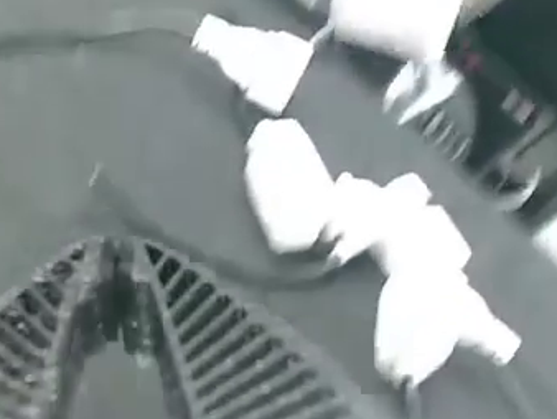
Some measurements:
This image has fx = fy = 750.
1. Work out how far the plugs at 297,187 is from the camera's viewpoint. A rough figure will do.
324 mm
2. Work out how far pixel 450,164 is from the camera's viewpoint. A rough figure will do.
464 mm
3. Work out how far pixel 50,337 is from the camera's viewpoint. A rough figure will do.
101 mm
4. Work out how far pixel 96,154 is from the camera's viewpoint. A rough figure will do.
297 mm
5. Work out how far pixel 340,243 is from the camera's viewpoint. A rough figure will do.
345 mm
